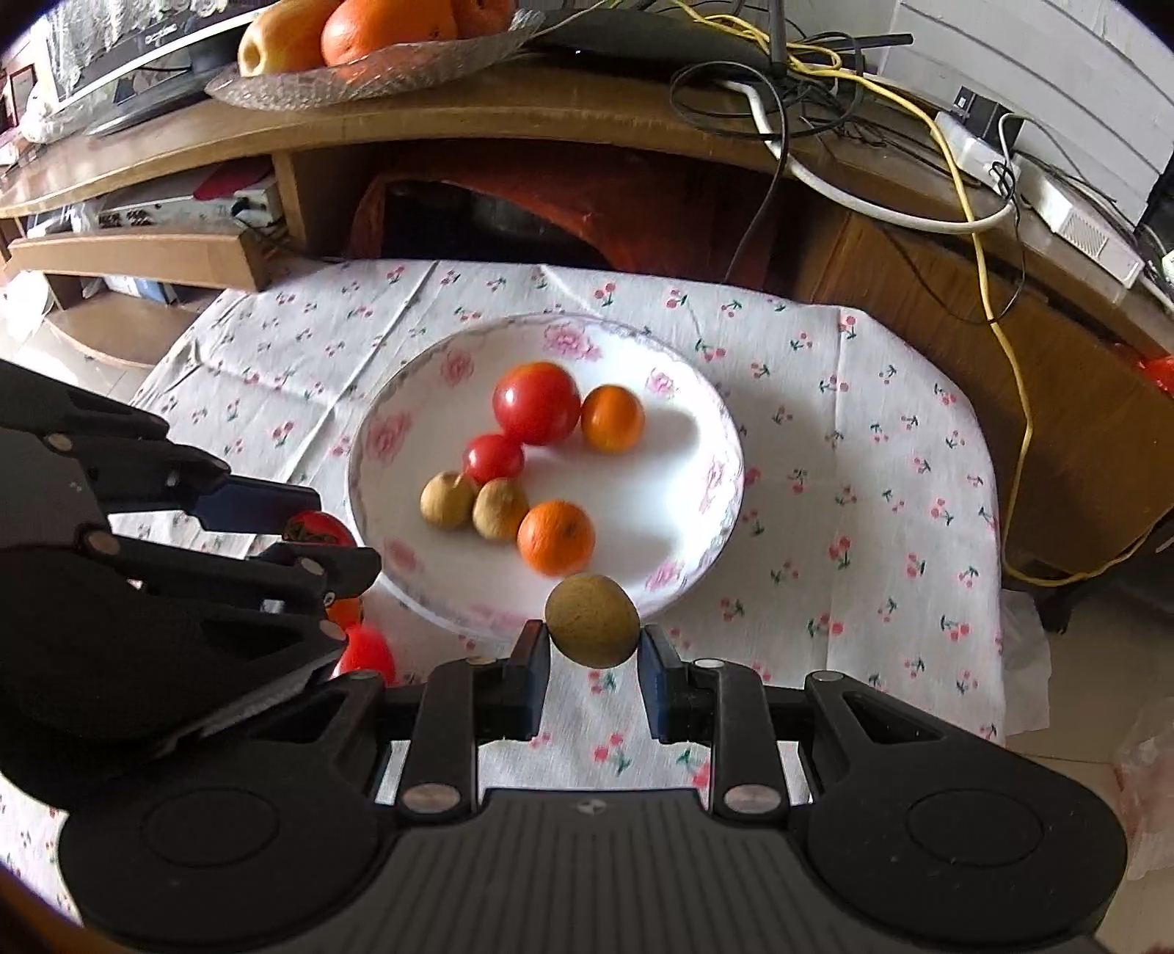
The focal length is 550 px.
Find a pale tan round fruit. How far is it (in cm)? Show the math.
Location: (593, 621)
Edge pixels: (564, 579), (620, 663)
Size in pixels = sqrt((620 - 564)**2 + (663 - 579)**2) = 101 px
Physical size ~ 2.7 cm
Distance = focal length * physical size / size in pixels = 550 * 2.7 / 101 = 14.7 cm
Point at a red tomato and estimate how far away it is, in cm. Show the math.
Location: (536, 398)
Edge pixels: (494, 415), (579, 393)
Size in pixels = sqrt((579 - 494)**2 + (415 - 393)**2) = 88 px
Physical size ~ 4.2 cm
Distance = focal length * physical size / size in pixels = 550 * 4.2 / 88 = 26.2 cm
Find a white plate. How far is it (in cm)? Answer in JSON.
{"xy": [662, 505], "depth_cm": 26.2}
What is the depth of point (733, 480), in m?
0.242
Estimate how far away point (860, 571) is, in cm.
25.5
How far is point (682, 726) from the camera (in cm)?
9.7
